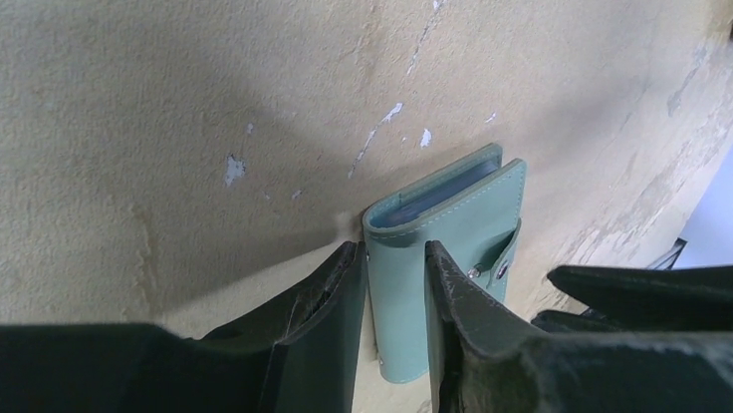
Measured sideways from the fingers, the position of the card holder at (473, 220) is 3.0cm to the right.
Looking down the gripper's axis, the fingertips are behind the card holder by 2.1cm.
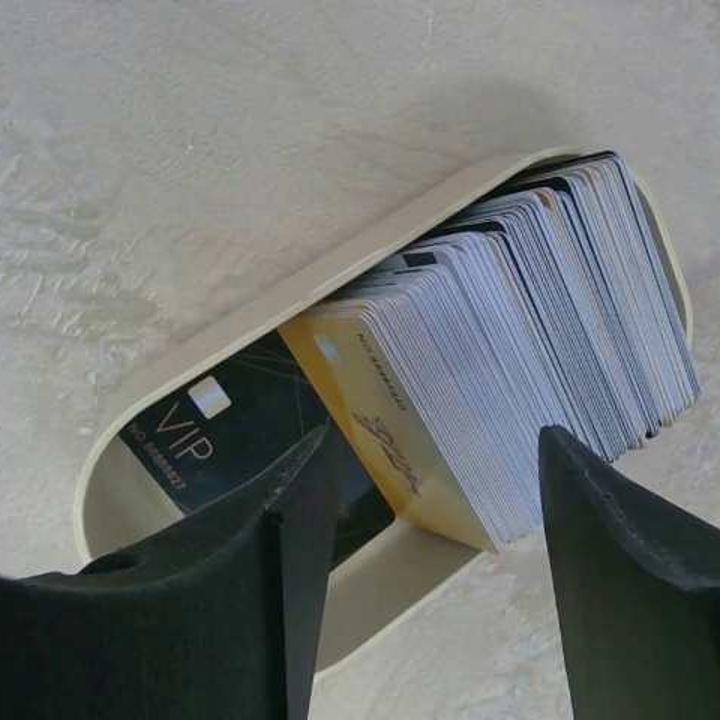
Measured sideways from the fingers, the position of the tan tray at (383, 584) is 1.9cm to the left.
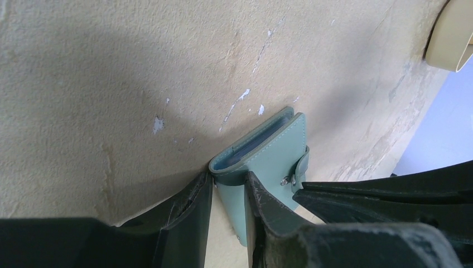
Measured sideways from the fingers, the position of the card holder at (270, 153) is 2.7cm to the right.
